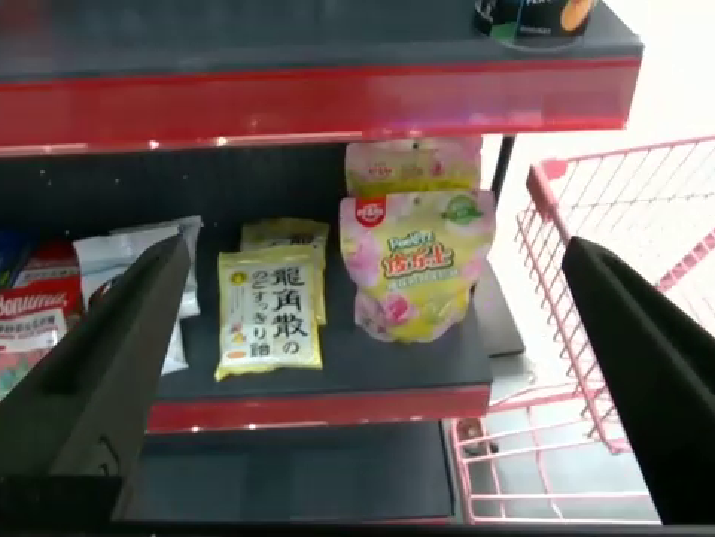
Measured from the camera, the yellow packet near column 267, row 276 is 65.9 centimetres away.
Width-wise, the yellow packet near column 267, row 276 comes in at 12.0 centimetres.
